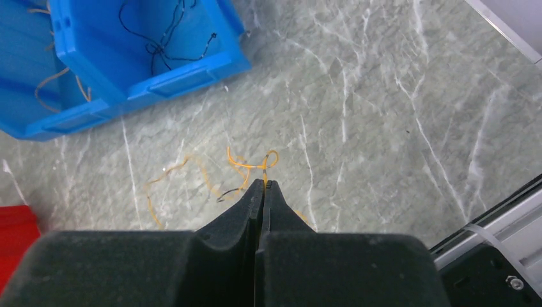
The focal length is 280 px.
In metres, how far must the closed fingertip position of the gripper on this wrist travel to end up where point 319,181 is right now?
0.168

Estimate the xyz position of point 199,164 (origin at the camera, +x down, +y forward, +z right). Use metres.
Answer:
(0.015, 0.343, -0.094)

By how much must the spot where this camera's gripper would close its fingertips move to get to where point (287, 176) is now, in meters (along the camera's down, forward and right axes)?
(0.009, 0.167, 0.019)

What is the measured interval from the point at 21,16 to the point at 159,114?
0.238m

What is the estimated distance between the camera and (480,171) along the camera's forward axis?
0.273 metres

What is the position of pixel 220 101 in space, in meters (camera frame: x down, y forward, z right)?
(-0.063, 0.344, -0.069)

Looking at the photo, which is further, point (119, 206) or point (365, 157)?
point (119, 206)

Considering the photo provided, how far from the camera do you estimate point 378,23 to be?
30.8 centimetres

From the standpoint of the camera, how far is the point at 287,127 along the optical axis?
32.1 cm

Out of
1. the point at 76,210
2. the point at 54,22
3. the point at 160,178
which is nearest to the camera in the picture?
the point at 54,22

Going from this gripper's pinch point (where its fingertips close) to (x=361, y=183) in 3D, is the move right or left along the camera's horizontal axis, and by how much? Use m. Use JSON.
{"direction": "right", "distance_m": 0.098}

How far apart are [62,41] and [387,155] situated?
34.2 centimetres

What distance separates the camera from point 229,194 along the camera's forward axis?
331mm

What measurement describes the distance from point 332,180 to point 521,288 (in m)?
0.194

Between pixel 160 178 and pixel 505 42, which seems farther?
pixel 160 178

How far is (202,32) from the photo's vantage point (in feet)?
1.152

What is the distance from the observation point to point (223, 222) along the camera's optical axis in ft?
0.290

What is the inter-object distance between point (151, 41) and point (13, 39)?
17.6 cm

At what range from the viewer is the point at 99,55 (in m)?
0.285

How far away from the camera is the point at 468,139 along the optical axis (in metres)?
0.278

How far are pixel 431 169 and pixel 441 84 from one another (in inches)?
3.57

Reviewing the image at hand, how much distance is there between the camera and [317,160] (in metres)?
0.310

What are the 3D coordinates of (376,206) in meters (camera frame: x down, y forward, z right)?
(0.057, 0.293, 0.106)

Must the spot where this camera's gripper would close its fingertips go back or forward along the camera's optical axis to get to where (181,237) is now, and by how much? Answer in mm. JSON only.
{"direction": "back", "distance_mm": 116}

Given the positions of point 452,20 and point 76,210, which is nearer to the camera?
point 452,20

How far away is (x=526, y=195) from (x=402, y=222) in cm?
11.6

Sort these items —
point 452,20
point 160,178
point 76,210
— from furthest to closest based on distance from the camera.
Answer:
point 76,210
point 160,178
point 452,20
